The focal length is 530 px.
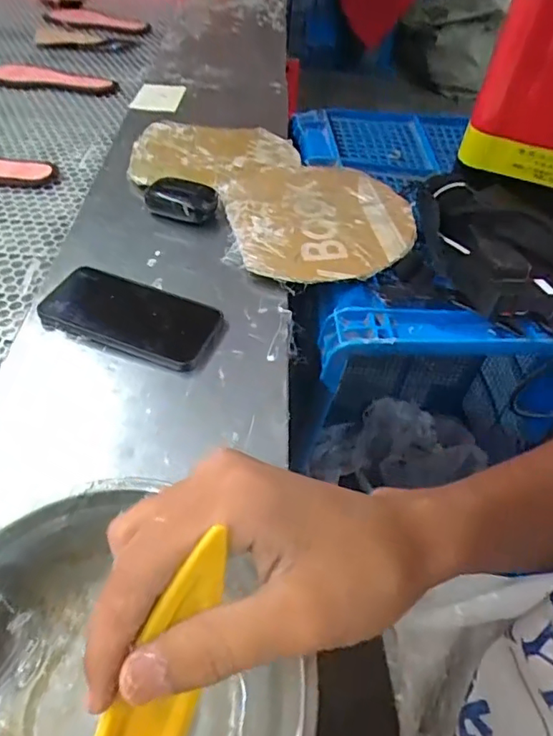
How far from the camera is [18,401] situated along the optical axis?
0.439 metres

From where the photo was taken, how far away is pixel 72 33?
3.393 ft

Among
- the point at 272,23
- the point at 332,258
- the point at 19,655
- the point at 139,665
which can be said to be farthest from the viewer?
the point at 272,23

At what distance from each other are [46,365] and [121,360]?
0.220ft

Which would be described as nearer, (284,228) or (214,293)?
(214,293)

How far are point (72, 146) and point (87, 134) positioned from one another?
0.045 meters

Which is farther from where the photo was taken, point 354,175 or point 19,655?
point 354,175

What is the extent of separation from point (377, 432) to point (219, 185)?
2.607 ft

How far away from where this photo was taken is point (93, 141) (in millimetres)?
750

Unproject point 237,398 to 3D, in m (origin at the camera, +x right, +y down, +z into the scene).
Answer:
(-0.033, 0.024, 0.440)

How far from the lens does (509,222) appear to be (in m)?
0.587

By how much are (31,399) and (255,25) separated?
3.230 feet

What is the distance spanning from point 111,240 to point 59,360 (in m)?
0.170

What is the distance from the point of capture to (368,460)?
3.976ft

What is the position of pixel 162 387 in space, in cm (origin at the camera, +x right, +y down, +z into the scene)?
(-9.5, 1.6, 44.1)

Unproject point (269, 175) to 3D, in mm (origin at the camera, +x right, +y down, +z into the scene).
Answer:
(-9, -238, 647)

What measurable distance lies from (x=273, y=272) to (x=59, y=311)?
20.6 cm

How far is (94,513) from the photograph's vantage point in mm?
320

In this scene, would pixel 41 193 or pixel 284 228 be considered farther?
pixel 41 193

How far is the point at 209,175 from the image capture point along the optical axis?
660 millimetres

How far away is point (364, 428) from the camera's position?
50.52 inches

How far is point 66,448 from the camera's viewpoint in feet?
1.346

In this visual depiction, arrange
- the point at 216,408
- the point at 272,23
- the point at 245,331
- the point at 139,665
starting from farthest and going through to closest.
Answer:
the point at 272,23, the point at 245,331, the point at 216,408, the point at 139,665
